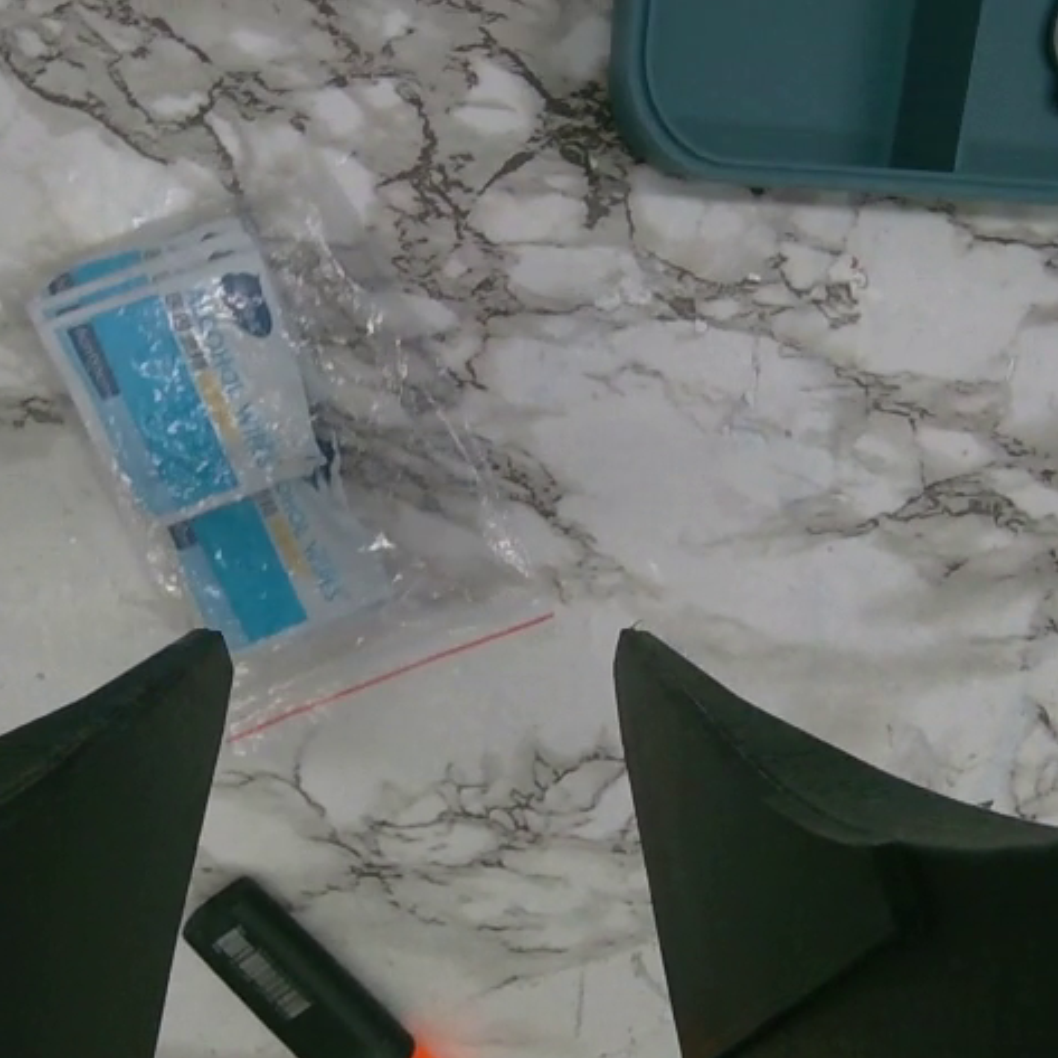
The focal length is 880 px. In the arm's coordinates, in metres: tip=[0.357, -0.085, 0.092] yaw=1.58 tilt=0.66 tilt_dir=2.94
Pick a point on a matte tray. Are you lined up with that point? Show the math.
Matte tray: pixel (924, 92)
Where the gripper would land if lowered straight down: (386, 544)
Gap right in the image ≈ 0.127 m
Gap up in the image ≈ 0.109 m
Image right, in the arm's axes = (cos(yaw), sin(yaw)) = (cos(1.58), sin(1.58)) = (-0.009, 1.000)
Image up, in the arm's axes = (-sin(yaw), cos(yaw)) = (-1.000, -0.009)
Move = gap right × image right + gap up × image up = 0.127 × (-0.009, 1.000) + 0.109 × (-1.000, -0.009) = (-0.110, 0.126) m
Target = tip + move = (0.357, -0.085) + (-0.110, 0.126) = (0.247, 0.041) m
Distance to move = √((-0.110)² + 0.126²) = 0.167 m
Lined up (within 0.02 m)? 0.167 ≥ 0.02, so no
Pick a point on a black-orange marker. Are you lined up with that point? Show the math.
Black-orange marker: pixel (253, 942)
Where the gripper would land if lowered straight down: (386, 544)
Gap right in the image ≈ -0.039 m
Gap up in the image ≈ -0.107 m
Image right, in the arm's axes = (cos(yaw), sin(yaw)) = (cos(1.58), sin(1.58)) = (-0.009, 1.000)
Image up, in the arm's axes = (-sin(yaw), cos(yaw)) = (-1.000, -0.009)
Move = gap right × image right + gap up × image up = -0.039 × (-0.009, 1.000) + (-0.107) × (-1.000, -0.009) = (0.107, -0.038) m
Target = tip + move = (0.357, -0.085) + (0.107, -0.038) = (0.464, -0.123) m
Distance to move = √(0.107² + (-0.038)²) = 0.114 m
Lined up (within 0.02 m)? 0.114 ≥ 0.02, so no
